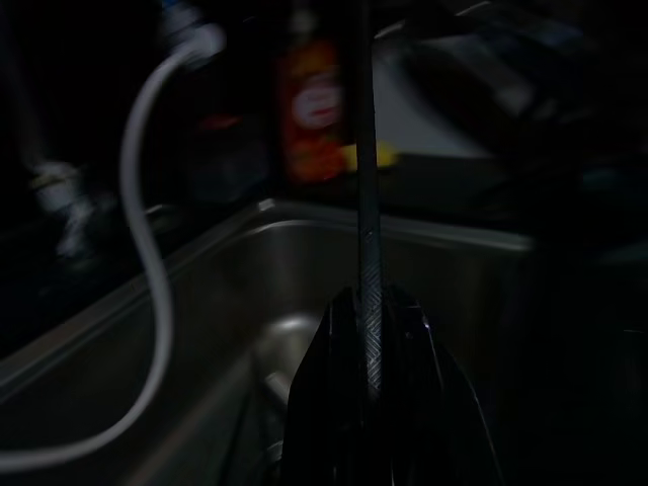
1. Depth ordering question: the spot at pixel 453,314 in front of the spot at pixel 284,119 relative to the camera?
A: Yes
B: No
A: Yes
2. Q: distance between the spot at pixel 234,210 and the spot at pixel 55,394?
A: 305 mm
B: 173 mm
A: 305 mm
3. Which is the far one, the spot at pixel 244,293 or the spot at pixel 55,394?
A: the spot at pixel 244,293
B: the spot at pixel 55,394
A: the spot at pixel 244,293
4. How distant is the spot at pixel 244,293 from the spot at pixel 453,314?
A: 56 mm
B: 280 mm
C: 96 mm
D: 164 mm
B: 280 mm
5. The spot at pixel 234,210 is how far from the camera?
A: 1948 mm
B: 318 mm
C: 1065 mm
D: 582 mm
D: 582 mm
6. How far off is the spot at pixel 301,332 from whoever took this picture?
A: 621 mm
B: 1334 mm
A: 621 mm
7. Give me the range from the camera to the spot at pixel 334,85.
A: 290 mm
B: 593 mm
B: 593 mm
